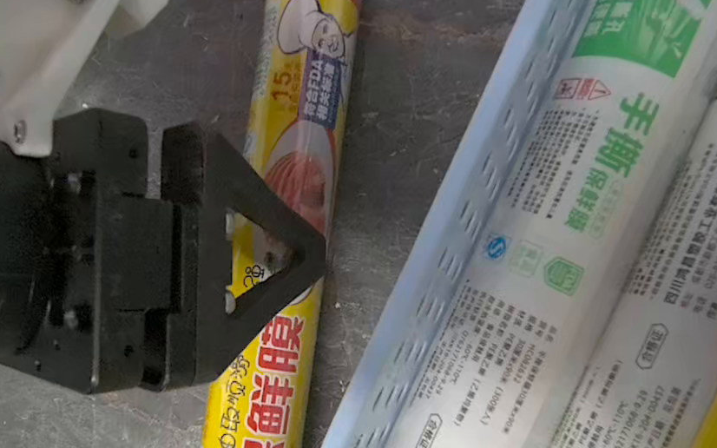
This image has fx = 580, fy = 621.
1. Relative to the camera, is pixel (26, 432) farther off than pixel (570, 203)?
Yes.
2. I want to know how far pixel (304, 411) is from the camera.
Estimated at 0.233 meters.
3. In this picture, how far from the camera is pixel (286, 224)?
0.195 meters or so.
4. What's the depth of pixel (455, 411) in this frame?
Close to 0.192 meters.
